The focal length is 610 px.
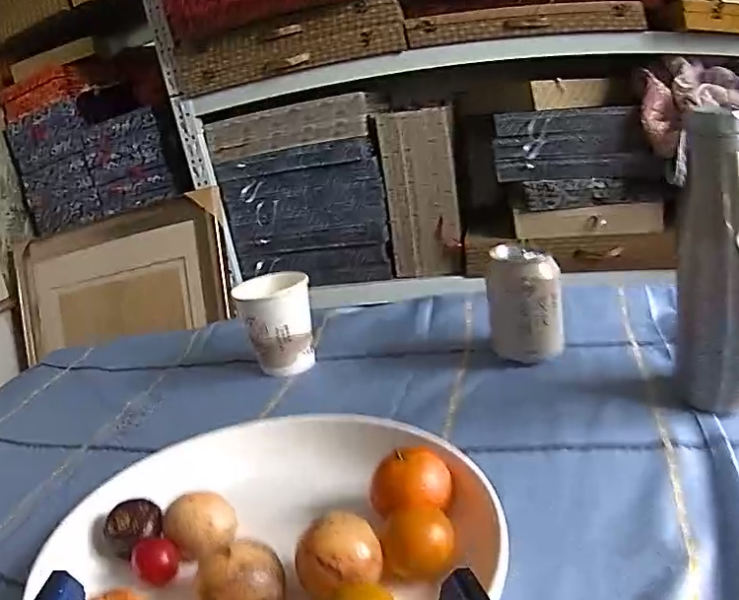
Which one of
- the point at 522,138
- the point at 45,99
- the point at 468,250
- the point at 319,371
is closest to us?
the point at 319,371

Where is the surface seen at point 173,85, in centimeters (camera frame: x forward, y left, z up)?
(137.0, 44.9, 54.2)

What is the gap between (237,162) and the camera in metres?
1.44

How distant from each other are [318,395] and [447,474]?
0.701 ft

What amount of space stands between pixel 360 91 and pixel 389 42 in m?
0.16

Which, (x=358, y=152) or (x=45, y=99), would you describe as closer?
(x=358, y=152)

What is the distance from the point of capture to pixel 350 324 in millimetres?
639

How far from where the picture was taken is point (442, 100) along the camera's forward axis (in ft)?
4.71

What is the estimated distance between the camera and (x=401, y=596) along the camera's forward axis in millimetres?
273

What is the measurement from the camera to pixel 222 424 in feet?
1.61

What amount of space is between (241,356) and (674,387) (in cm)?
41.8

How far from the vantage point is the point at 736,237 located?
0.35m

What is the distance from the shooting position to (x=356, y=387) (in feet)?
1.70

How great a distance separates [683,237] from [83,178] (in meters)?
1.58

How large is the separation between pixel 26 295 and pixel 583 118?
58.69 inches

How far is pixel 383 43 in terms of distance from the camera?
125.1 centimetres

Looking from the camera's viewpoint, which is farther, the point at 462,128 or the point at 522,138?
the point at 462,128

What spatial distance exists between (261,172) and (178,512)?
47.69 inches

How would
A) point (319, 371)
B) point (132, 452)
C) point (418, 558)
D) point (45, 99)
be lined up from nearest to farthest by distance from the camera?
point (418, 558) → point (132, 452) → point (319, 371) → point (45, 99)

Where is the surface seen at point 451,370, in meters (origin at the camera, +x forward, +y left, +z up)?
(0.518, -0.071, -0.059)

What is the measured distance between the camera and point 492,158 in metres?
1.43

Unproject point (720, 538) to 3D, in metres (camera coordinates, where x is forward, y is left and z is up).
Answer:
(0.276, -0.200, -0.116)

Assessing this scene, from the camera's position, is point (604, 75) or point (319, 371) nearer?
point (319, 371)
